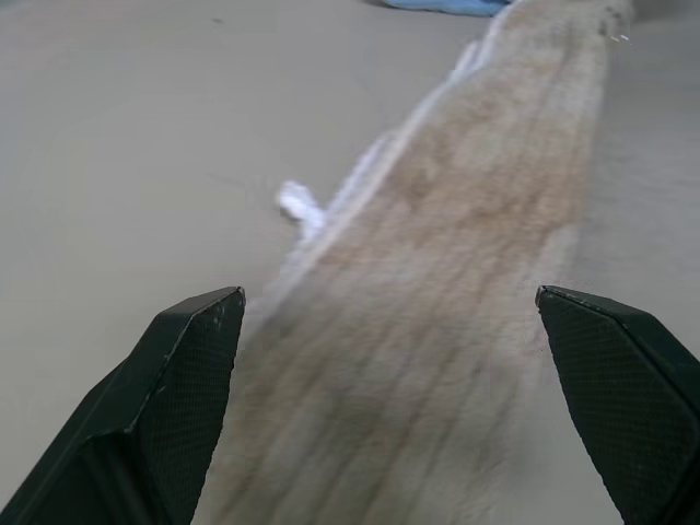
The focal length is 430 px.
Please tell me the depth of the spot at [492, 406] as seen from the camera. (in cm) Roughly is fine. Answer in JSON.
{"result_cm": 14}

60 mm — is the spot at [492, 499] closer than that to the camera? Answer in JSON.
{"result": false}

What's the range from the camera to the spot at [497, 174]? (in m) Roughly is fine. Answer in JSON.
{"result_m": 0.22}

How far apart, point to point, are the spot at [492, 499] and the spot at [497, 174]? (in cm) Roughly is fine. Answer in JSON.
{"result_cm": 15}

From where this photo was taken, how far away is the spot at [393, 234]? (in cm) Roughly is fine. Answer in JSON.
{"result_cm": 20}

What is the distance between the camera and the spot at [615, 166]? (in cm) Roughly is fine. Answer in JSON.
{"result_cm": 23}

